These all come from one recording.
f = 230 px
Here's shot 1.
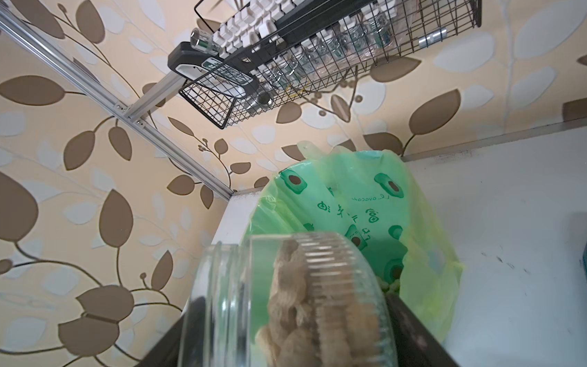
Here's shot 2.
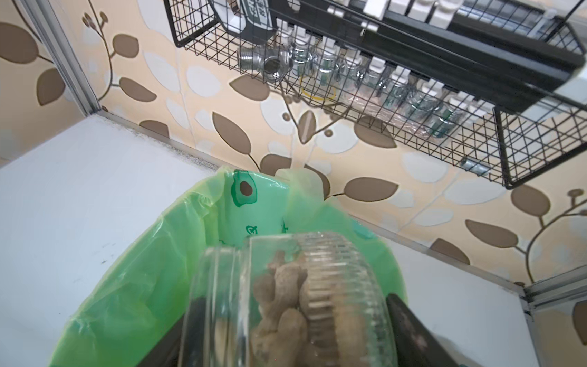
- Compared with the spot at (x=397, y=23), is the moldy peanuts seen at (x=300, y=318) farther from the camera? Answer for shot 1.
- no
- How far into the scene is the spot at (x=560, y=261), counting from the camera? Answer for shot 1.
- 31.8 centimetres
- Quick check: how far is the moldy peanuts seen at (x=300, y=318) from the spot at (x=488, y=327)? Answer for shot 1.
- 40.1 centimetres
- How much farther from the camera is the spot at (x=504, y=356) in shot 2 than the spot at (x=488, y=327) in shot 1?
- 10.3 centimetres
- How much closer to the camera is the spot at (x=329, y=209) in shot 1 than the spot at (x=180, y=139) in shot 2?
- 21.9 centimetres
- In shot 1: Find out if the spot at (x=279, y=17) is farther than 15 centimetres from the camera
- yes
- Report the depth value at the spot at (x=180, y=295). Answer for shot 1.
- 78.8 centimetres
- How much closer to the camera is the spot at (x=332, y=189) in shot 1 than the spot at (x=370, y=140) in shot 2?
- 9.2 centimetres
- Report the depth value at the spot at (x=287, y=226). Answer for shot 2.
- 26.8 centimetres
